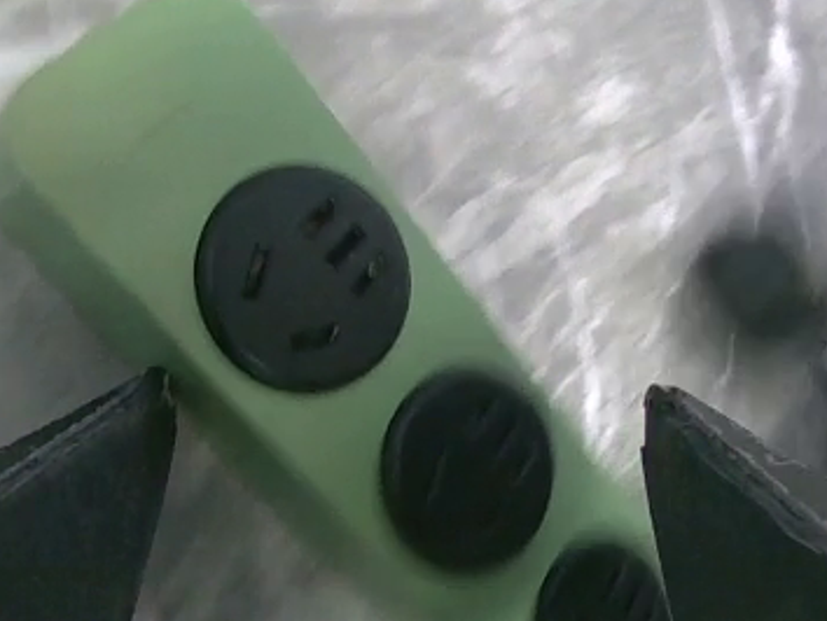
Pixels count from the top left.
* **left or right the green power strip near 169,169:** left
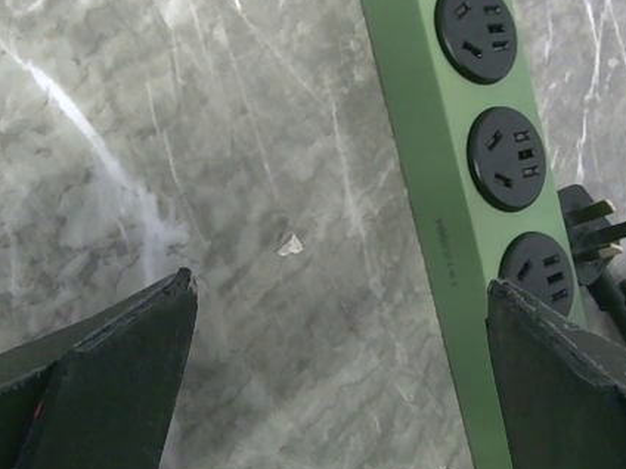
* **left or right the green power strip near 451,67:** right
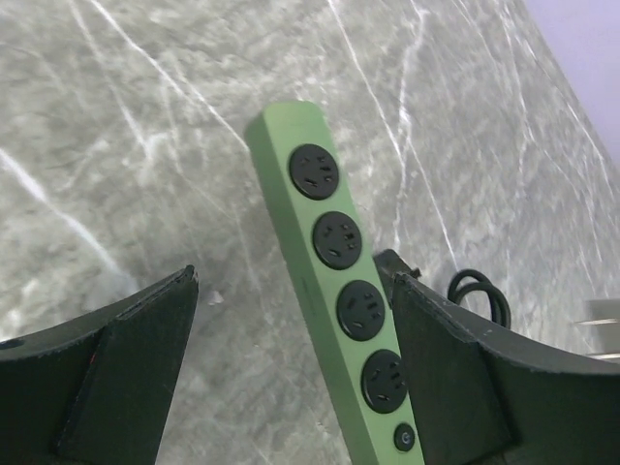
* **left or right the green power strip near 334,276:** right
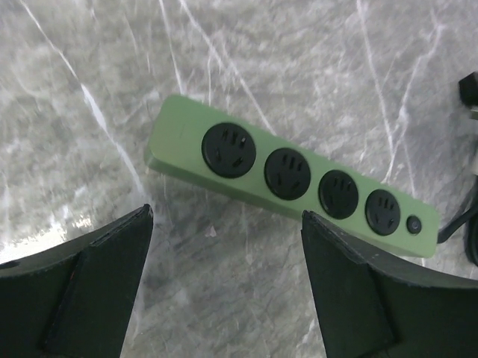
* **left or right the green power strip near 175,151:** left
